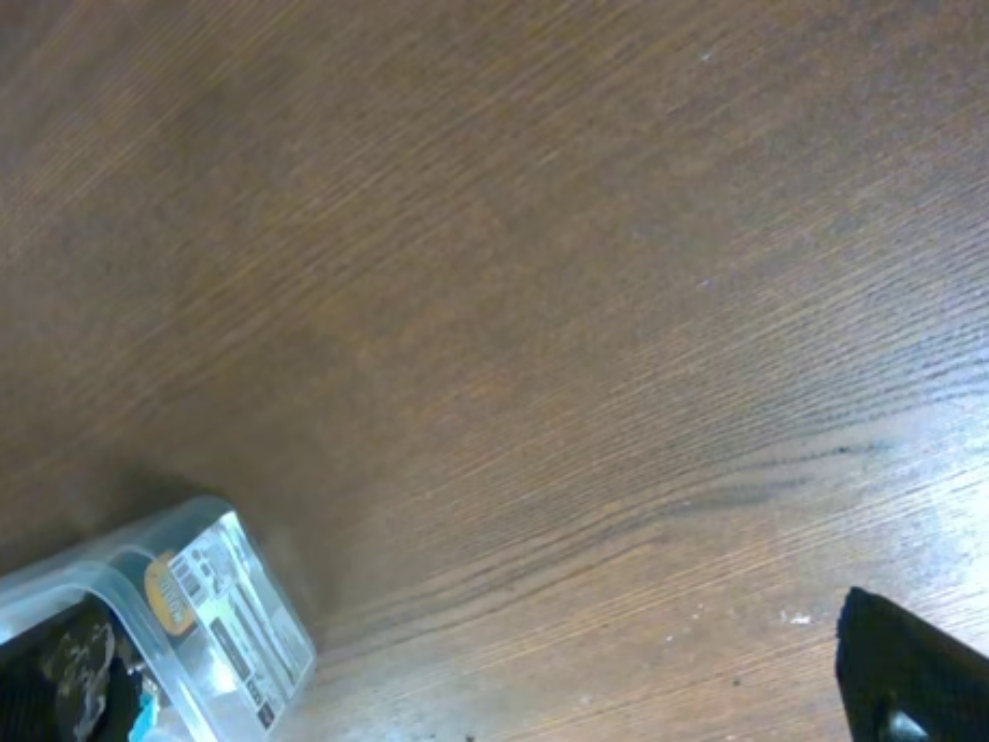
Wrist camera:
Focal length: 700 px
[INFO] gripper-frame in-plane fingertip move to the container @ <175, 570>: left 0.115 metres, down 0.120 metres
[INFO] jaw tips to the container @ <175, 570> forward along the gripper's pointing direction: 0.160 metres
